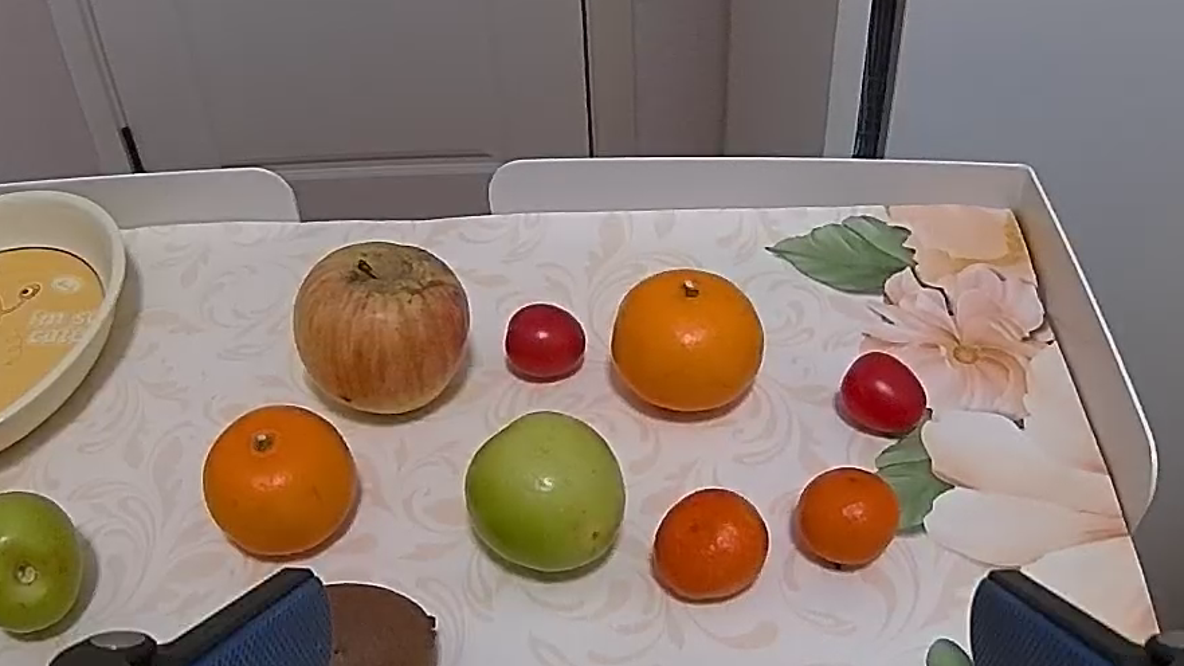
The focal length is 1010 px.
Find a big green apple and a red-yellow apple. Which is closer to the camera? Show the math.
Big green apple: at (547, 492), depth ≈ 33.1 cm
Red-yellow apple: at (379, 326), depth ≈ 37.1 cm
Comparison: 33.1 < 37.1
Closer: big green apple
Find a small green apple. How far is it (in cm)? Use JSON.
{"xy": [16, 561], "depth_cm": 30.9}
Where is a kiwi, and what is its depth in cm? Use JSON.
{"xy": [369, 655], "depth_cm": 29.8}
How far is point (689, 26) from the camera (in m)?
1.344
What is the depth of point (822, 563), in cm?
35.9
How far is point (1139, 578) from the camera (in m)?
0.343
